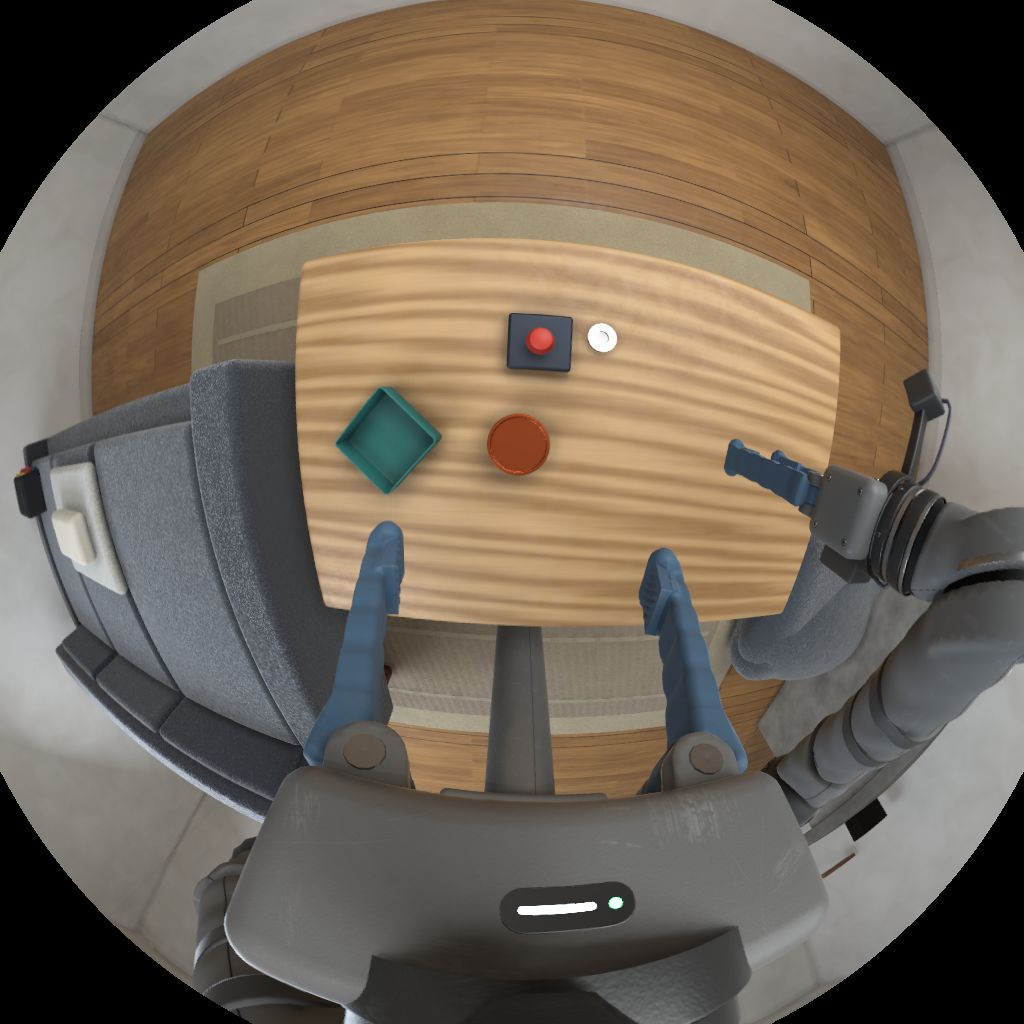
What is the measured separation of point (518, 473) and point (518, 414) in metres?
0.099

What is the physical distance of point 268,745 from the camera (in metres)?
0.906

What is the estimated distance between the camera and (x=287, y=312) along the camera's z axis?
3.557ft

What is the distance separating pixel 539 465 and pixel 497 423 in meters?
0.099

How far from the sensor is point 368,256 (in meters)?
0.489

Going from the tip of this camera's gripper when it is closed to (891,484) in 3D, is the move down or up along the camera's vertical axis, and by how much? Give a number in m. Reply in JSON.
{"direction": "up", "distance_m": 0.042}

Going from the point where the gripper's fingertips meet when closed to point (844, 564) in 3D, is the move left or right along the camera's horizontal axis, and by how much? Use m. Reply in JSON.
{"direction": "right", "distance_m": 0.211}

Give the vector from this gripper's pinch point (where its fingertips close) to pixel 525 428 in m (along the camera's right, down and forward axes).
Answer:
(0.015, -0.162, 0.379)

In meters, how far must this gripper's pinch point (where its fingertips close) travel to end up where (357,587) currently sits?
0.087

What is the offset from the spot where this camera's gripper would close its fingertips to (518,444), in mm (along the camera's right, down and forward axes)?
(3, -137, 388)

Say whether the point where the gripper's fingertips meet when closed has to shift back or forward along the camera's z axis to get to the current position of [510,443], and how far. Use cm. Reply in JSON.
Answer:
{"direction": "forward", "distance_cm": 38.8}

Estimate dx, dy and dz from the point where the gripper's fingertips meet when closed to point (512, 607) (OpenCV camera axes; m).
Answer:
(-0.006, 0.181, 0.555)

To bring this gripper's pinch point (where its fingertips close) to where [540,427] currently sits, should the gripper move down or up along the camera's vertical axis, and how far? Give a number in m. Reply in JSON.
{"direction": "up", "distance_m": 0.164}

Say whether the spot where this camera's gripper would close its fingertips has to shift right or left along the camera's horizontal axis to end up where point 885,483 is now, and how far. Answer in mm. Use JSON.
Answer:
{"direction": "right", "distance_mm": 208}

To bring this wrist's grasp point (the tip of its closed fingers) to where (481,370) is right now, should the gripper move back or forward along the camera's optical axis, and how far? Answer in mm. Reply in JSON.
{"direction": "forward", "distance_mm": 395}

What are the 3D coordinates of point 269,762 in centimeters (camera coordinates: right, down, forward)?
(-92.1, 95.2, 83.6)

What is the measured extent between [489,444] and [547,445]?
0.096m

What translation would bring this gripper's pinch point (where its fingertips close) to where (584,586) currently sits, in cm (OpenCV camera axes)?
(14.6, 13.2, 53.5)

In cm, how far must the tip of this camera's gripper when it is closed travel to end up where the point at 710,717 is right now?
11.7

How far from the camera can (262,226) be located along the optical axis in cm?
93.2
